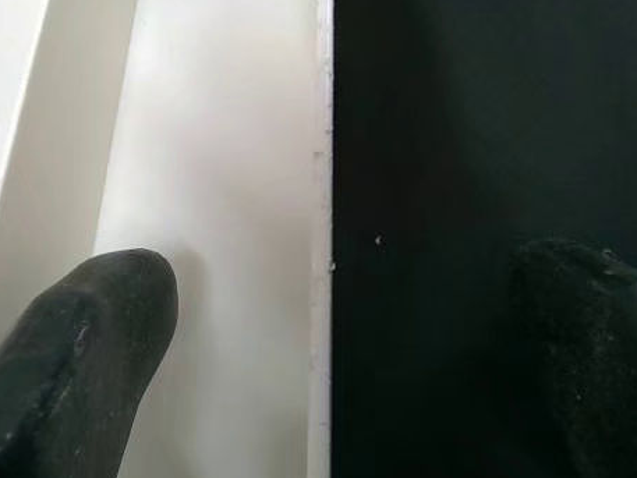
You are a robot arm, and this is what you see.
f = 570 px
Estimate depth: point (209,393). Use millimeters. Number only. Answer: 110
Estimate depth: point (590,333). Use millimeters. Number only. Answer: 77
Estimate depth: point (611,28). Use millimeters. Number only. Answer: 138
